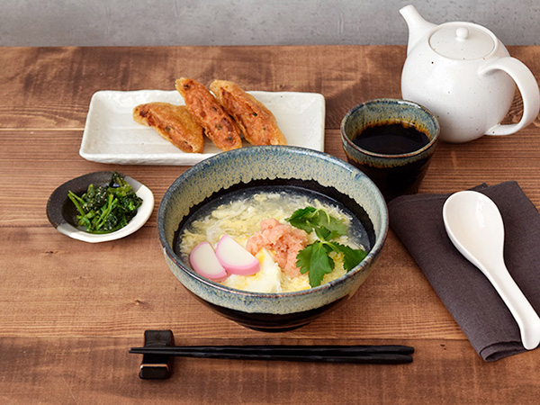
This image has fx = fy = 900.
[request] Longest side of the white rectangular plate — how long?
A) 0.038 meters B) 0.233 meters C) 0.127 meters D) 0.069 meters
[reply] B
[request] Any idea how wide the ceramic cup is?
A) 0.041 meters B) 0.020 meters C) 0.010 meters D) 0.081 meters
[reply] D
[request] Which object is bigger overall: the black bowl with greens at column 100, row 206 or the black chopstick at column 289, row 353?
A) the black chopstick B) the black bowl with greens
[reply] A
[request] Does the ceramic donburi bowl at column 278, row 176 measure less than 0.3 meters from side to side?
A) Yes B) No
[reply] A
